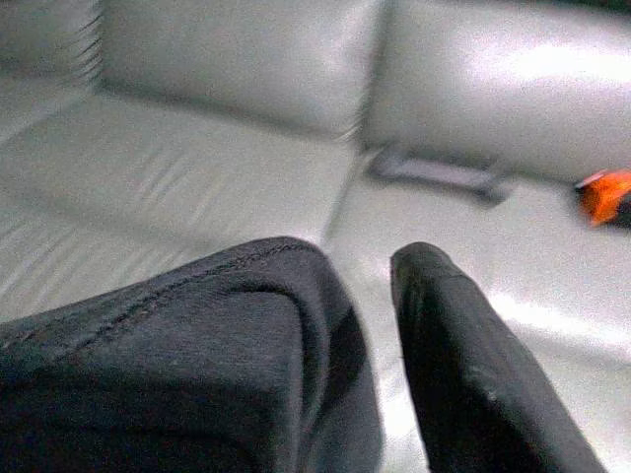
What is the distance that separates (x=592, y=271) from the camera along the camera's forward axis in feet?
1.725

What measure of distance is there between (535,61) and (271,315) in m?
0.700

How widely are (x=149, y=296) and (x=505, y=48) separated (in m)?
0.705

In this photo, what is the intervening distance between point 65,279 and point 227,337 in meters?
0.475

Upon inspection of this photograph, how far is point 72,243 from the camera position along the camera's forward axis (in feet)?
1.616

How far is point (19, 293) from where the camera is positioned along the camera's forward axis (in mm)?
436

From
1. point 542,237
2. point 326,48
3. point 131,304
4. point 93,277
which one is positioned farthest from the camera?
point 326,48

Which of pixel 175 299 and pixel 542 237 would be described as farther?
pixel 542 237

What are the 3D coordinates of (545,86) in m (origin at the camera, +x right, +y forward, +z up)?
(0.354, 0.605, 0.226)

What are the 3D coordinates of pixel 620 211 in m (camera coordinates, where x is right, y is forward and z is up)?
(0.438, 0.565, 0.032)

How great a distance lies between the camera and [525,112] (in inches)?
24.19

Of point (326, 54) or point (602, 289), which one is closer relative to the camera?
point (602, 289)

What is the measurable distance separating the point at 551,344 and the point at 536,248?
13.5 centimetres

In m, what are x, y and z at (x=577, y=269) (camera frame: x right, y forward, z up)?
(0.350, 0.527, -0.047)

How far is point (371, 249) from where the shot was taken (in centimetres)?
53.2

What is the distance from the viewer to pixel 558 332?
47.5 cm

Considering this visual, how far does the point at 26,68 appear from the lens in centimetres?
83.3

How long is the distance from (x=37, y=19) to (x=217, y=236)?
0.688 m

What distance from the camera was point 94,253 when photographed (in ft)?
1.587

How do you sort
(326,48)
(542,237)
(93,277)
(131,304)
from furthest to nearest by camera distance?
1. (326,48)
2. (542,237)
3. (93,277)
4. (131,304)

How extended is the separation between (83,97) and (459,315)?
0.958 metres

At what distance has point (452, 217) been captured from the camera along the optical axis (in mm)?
579

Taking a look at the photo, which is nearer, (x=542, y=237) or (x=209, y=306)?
(x=209, y=306)
